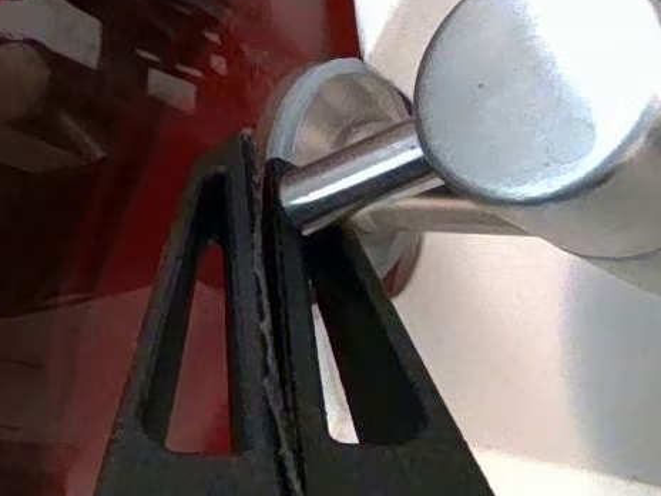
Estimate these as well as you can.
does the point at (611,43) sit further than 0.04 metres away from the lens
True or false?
True
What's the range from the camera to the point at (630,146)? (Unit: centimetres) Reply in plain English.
The estimated depth of the point at (630,146) from the camera is 8.8 centimetres.
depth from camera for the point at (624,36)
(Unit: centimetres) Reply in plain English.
The point at (624,36) appears at a camera distance of 8.9 centimetres.
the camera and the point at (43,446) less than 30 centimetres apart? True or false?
True
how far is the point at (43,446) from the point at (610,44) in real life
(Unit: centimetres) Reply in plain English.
A string stretched from the point at (610,44) to the point at (43,446) would measure 9.8 centimetres.
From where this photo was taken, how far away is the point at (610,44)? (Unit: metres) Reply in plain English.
The point at (610,44) has a depth from the camera of 0.089 metres.
